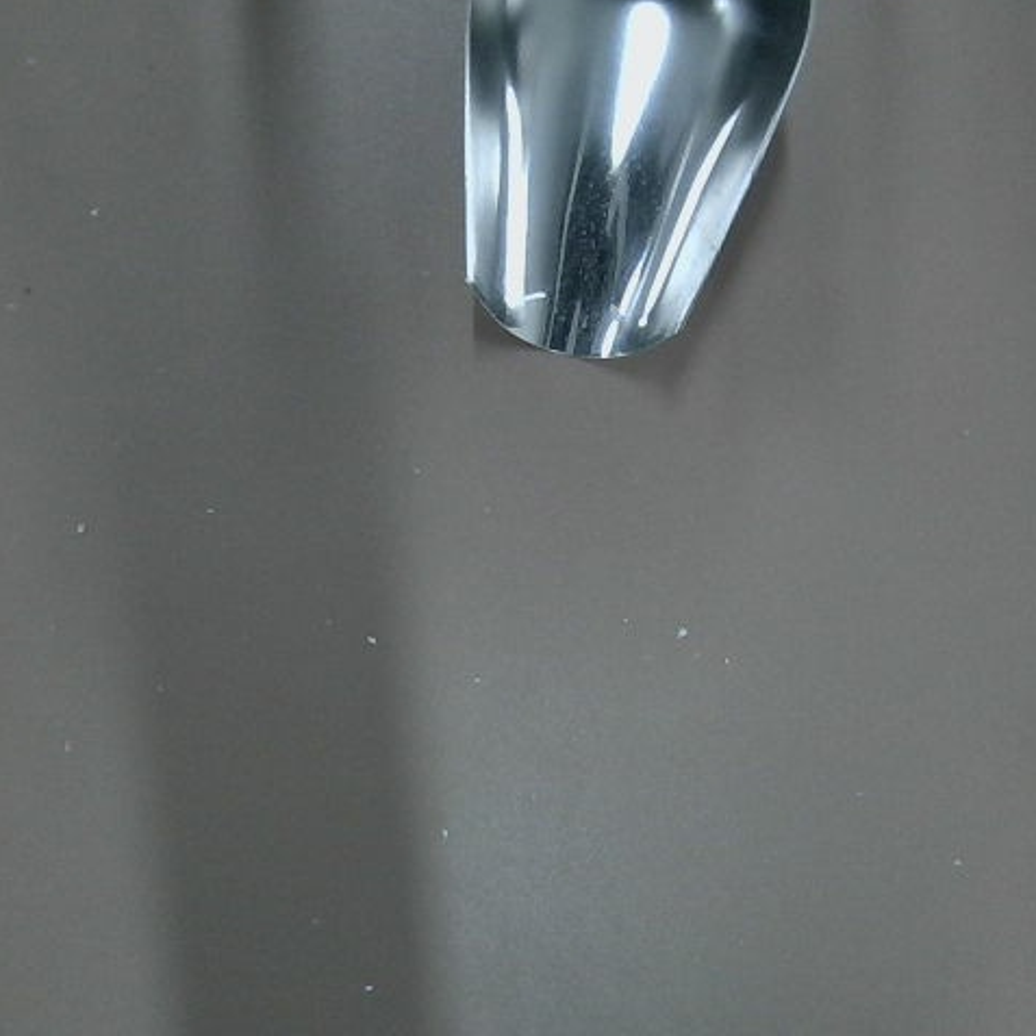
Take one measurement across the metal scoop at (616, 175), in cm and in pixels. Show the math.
Real size ≈ 8.6 cm
Opposite edges: (468, 175), (752, 175)
Apparent size = 752 − 468 = 284 px
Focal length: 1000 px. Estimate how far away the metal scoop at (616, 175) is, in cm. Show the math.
Distance from the camera = focal length × real size ÷ apparent size = 1000 × 8.6 ÷ 284 = 30.3 cm
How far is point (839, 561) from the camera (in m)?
0.329
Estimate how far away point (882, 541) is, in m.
0.328
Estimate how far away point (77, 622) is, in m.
0.333
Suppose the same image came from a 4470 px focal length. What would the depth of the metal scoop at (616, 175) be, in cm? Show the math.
Distance from the camera = focal length × real size ÷ apparent size = 4470 × 8.6 ÷ 284 = 135.4 cm
